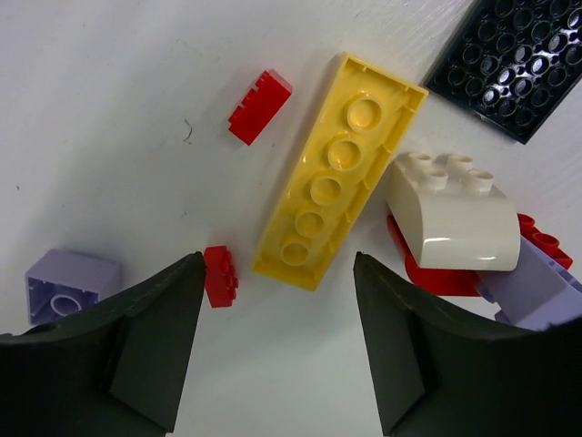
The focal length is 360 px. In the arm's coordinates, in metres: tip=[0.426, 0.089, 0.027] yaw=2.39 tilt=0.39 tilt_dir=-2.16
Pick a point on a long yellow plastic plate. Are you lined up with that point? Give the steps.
Long yellow plastic plate: pixel (338, 173)
Where the gripper would land: (280, 253)
Gap right in the image: about 0.024 m
Gap up in the image: about 0.036 m
Image right, in the arm's axes = (cos(yaw), sin(yaw)) = (cos(2.39), sin(2.39)) = (-0.731, 0.683)
Image up, in the arm's axes = (-sin(yaw), cos(yaw)) = (-0.683, -0.731)
Move = gap right * image right + gap up * image up = 0.024 * (-0.731, 0.683) + 0.036 * (-0.683, -0.731) = (-0.042, -0.010) m
Target = tip + move = (0.426, 0.089) + (-0.042, -0.010) = (0.384, 0.079) m
Length of the move = sqrt((-0.042)^2 + (-0.010)^2) = 0.043 m
Lined up (within 0.02 m)? 0.043 >= 0.02, so no
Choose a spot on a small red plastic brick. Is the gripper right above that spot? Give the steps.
Small red plastic brick: pixel (219, 275)
Where the gripper would land: (280, 253)
Gap right in the image: about -0.027 m
Gap up in the image: about -0.010 m
Image right, in the arm's axes = (cos(yaw), sin(yaw)) = (cos(2.39), sin(2.39)) = (-0.731, 0.683)
Image up, in the arm's axes = (-sin(yaw), cos(yaw)) = (-0.683, -0.731)
Move = gap right * image right + gap up * image up = -0.027 * (-0.731, 0.683) + (-0.010) * (-0.683, -0.731) = (0.027, -0.011) m
Target = tip + move = (0.426, 0.089) + (0.027, -0.011) = (0.453, 0.078) m
Length of the move = sqrt(0.027^2 + (-0.011)^2) = 0.029 m
Lined up (within 0.02 m)? 0.029 >= 0.02, so no
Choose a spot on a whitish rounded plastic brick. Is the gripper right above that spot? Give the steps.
Whitish rounded plastic brick: pixel (452, 214)
Where the gripper would land: (280, 253)
Gap right in the image: about 0.058 m
Gap up in the image: about 0.034 m
Image right, in the arm's axes = (cos(yaw), sin(yaw)) = (cos(2.39), sin(2.39)) = (-0.731, 0.683)
Image up, in the arm's axes = (-sin(yaw), cos(yaw)) = (-0.683, -0.731)
Move = gap right * image right + gap up * image up = 0.058 * (-0.731, 0.683) + 0.034 * (-0.683, -0.731) = (-0.066, 0.015) m
Target = tip + move = (0.426, 0.089) + (-0.066, 0.015) = (0.360, 0.104) m
Length of the move = sqrt((-0.066)^2 + 0.015^2) = 0.068 m
Lined up (within 0.02 m)? 0.068 >= 0.02, so no
